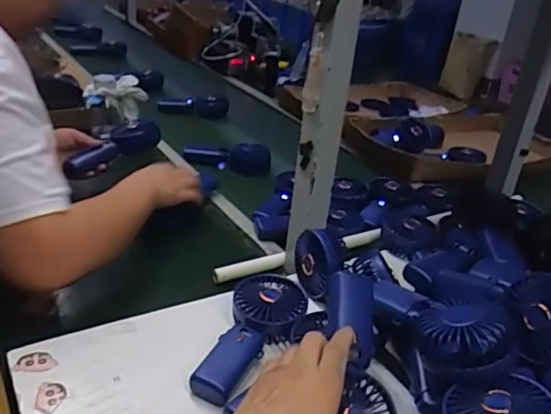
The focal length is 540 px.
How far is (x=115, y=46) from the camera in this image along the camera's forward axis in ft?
6.983

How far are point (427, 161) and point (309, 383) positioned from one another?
92.5 centimetres

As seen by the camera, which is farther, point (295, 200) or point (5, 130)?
point (295, 200)

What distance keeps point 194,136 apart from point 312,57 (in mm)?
872

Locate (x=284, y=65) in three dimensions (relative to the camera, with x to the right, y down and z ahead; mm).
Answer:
(34, -530, 2023)

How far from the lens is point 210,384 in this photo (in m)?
0.532

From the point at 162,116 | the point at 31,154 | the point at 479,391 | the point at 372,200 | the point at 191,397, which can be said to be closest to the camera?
the point at 479,391

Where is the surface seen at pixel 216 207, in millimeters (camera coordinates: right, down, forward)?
(-109, 1, 999)

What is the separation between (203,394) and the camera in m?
0.532

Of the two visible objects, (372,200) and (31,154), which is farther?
(372,200)

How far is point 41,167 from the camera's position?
1.976 feet

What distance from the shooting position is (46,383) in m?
0.538

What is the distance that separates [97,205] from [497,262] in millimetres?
505

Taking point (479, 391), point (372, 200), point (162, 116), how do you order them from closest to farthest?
point (479, 391) → point (372, 200) → point (162, 116)

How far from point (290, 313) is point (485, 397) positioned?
0.235m

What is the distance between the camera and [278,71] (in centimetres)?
196.7

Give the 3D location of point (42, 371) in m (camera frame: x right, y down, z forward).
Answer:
(-0.237, 0.167, 0.551)

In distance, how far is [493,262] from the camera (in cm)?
67.7

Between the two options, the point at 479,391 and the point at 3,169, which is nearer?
the point at 479,391

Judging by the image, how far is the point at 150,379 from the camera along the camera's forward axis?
1.822ft

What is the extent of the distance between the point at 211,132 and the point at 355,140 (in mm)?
396

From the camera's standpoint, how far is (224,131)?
4.861 feet

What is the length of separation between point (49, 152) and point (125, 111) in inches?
23.50
